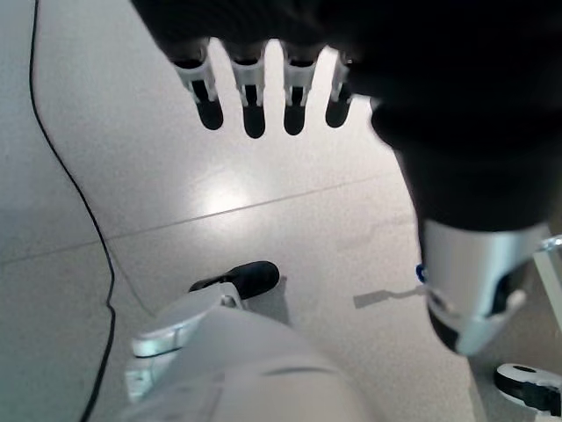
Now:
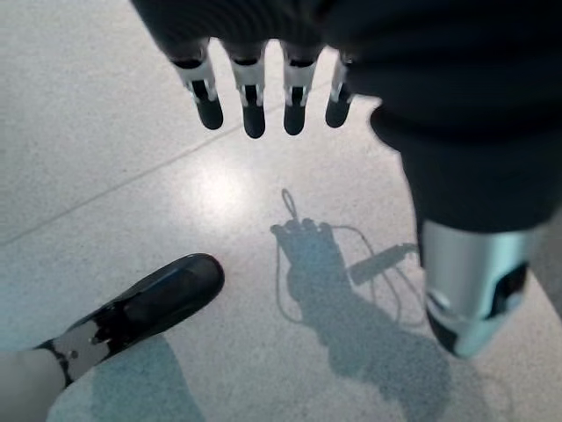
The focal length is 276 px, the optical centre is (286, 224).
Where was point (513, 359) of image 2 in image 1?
[444, 391]
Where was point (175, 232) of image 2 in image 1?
[263, 253]
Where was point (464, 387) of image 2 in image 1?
[409, 399]
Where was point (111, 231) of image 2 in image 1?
[227, 242]
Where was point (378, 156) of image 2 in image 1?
[394, 241]
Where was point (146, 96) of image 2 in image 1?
[266, 166]
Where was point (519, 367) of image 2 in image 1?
[446, 398]
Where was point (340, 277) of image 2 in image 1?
[352, 309]
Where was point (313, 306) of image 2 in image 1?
[332, 322]
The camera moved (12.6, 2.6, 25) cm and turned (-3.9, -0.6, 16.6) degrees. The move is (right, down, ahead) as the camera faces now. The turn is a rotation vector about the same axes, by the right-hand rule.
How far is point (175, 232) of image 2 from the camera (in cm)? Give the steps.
In image 1: (263, 253)
Lens distortion: small
With the camera's turn undone = (263, 253) rotated by (3.9, 0.6, -16.6) degrees = (272, 239)
Parallax in x = 272 - 175 = 97 px
Pixels from centre = 272 - 286 = -14 px
Depth = (focal length × move right - pixels from centre × move ahead) / parallax = (276 × 12.6 - (-14) × 25) / 97 = (3477.6 - (-350)) / 97 = 3827.6 / 97 = 39.5 cm
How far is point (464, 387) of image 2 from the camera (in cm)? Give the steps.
In image 1: (409, 399)
Lens distortion: small
With the camera's turn undone = (409, 399) rotated by (3.9, 0.6, -16.6) degrees = (449, 334)
Parallax in y = 334 - 387 = -53 px
Pixels from centre = 334 - 224 = 110 px
Depth = (focal length × move down - pixels from centre × move ahead) / parallax = (276 × 2.6 - 110 × 25) / (-53) = (717.6 - 2750) / (-53) = -2032.4 / (-53) = 38.3 cm
